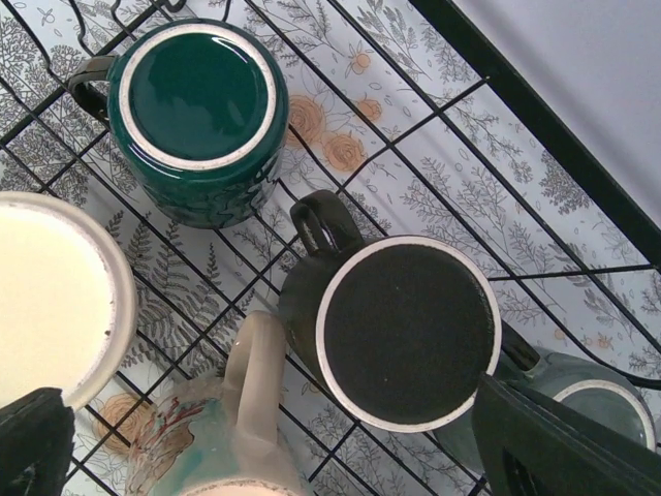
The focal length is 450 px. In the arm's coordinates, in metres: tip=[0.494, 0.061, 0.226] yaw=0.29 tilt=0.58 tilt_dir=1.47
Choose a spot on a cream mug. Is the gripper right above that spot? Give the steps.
Cream mug: pixel (209, 448)
Going straight down, the gripper lands at: (213, 328)
Offset right in the picture ≈ -0.010 m
Offset up in the picture ≈ -0.034 m
Picture right, in the arm's axes = (cos(yaw), sin(yaw)) = (cos(0.29), sin(0.29)) = (0.958, 0.286)
Picture up, in the arm's axes = (-sin(yaw), cos(yaw)) = (-0.286, 0.958)
Move = offset right * picture right + offset up * picture up = -0.010 * (0.958, 0.286) + (-0.034) * (-0.286, 0.958) = (0.000, -0.035) m
Goal = tip + move = (0.494, 0.061) + (0.000, -0.035) = (0.494, 0.026) m
Distance to move = sqrt(0.000^2 + (-0.035)^2) = 0.035 m
Lined up (within 0.02 m)? 0.035 >= 0.02, so no
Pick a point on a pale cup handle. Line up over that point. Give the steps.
Pale cup handle: pixel (254, 366)
Going straight down, the gripper lands at: (213, 328)
Offset right in the picture ≈ 0.013 m
Offset up in the picture ≈ -0.010 m
Picture right, in the arm's axes = (cos(yaw), sin(yaw)) = (cos(0.29), sin(0.29)) = (0.958, 0.286)
Picture up, in the arm's axes = (-sin(yaw), cos(yaw)) = (-0.286, 0.958)
Move = offset right * picture right + offset up * picture up = 0.013 * (0.958, 0.286) + (-0.010) * (-0.286, 0.958) = (0.015, -0.006) m
Goal = tip + move = (0.494, 0.061) + (0.015, -0.006) = (0.509, 0.055) m
Distance to move = sqrt(0.015^2 + (-0.006)^2) = 0.016 m
Already lined up (within 0.02 m)? 0.016 < 0.02, so yes
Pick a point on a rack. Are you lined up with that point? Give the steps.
Rack: pixel (498, 76)
Going straight down, the gripper lands at: (213, 328)
Offset right in the picture ≈ 0.221 m
Offset up in the picture ≈ 0.190 m
Picture right, in the arm's axes = (cos(yaw), sin(yaw)) = (cos(0.29), sin(0.29)) = (0.958, 0.286)
Picture up, in the arm's axes = (-sin(yaw), cos(yaw)) = (-0.286, 0.958)
Move = offset right * picture right + offset up * picture up = 0.221 * (0.958, 0.286) + 0.190 * (-0.286, 0.958) = (0.157, 0.245) m
Goal = tip + move = (0.494, 0.061) + (0.157, 0.245) = (0.651, 0.306) m
Distance to move = sqrt(0.157^2 + 0.245^2) = 0.291 m
Lined up (within 0.02 m)? 0.291 >= 0.02, so no
